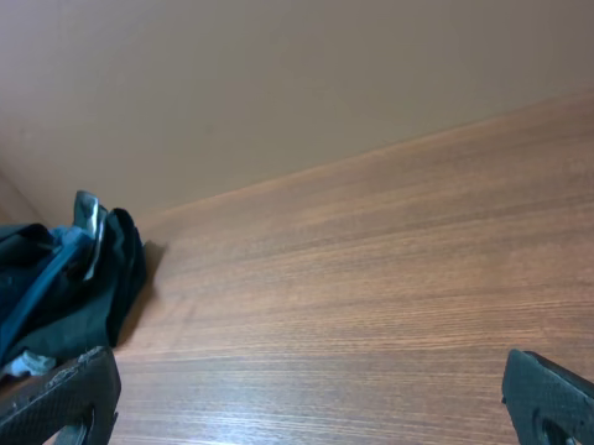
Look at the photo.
Question: What distance is point (305, 165) from the camera at? Round it.
Answer: 69 centimeters

Question: In terms of depth, which comes first from the camera: point (108, 412) or point (397, 82)?
Answer: point (108, 412)

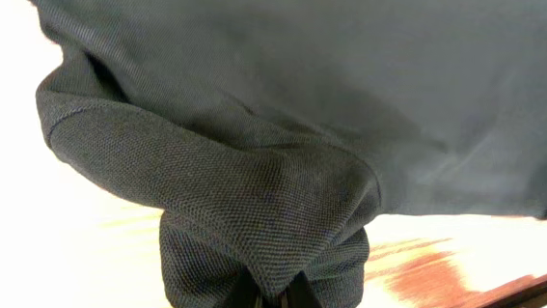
Question: What distance is point (73, 291) from the camera at? Round it.
Answer: 17 centimeters

Question: In terms of depth, which comes first from the camera: point (205, 80) or point (394, 87)?
Answer: point (205, 80)

